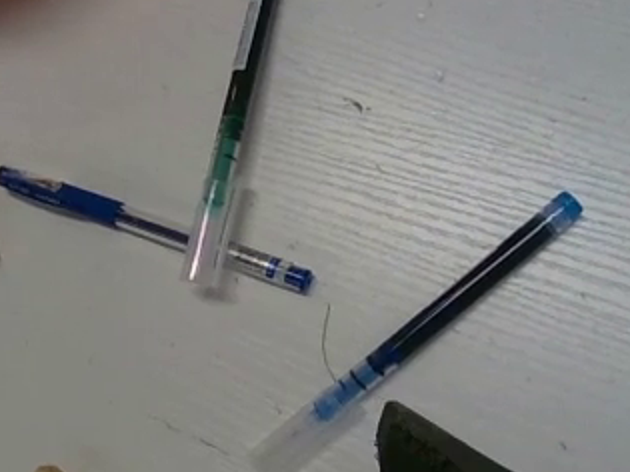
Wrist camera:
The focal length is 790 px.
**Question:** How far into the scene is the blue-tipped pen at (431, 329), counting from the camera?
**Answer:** 27.5cm

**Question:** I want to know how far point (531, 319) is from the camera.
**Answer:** 27.1cm

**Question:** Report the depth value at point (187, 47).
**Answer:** 32.4cm

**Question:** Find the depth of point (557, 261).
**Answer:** 27.3cm

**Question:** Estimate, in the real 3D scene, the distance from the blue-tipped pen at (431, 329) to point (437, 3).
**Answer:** 11.7cm

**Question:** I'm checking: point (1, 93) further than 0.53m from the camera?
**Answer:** no

